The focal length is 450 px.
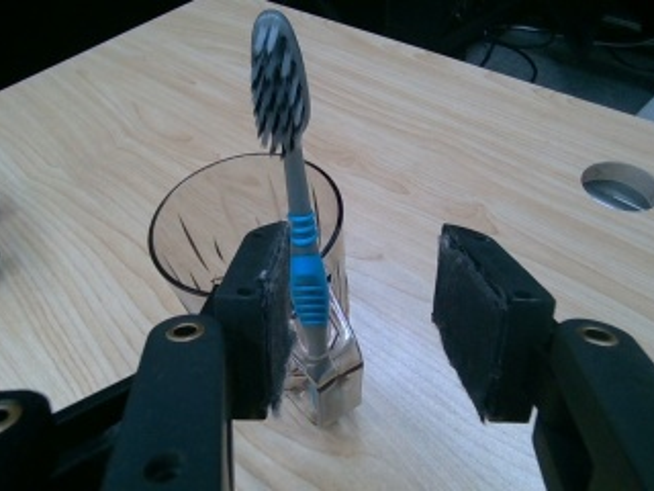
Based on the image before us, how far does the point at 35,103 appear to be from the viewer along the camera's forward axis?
44.7cm

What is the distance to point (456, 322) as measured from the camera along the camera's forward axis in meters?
0.09

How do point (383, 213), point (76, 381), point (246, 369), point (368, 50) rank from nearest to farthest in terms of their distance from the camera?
point (246, 369) < point (76, 381) < point (383, 213) < point (368, 50)

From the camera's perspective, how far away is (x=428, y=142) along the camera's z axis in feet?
1.16

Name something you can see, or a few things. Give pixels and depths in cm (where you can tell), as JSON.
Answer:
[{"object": "glass", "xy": [203, 232]}, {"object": "toothbrush", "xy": [291, 144], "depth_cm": 10.6}]

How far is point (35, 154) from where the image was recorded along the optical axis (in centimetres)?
39.2

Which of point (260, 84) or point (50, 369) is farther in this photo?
point (50, 369)

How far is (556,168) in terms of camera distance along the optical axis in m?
0.32

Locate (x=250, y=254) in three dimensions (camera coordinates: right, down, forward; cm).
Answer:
(-1.5, 0.2, 8.9)

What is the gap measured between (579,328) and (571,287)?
214 mm

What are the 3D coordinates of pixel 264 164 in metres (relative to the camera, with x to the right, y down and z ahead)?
(-0.028, -0.037, 0.203)

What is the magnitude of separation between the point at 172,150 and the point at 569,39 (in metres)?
1.78

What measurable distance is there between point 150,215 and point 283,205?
149mm

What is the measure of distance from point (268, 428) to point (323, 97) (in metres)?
0.30

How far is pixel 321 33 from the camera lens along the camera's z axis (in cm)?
48.7

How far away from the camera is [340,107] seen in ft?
1.29

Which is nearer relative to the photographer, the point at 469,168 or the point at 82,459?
the point at 82,459

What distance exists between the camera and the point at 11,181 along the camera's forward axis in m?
0.37
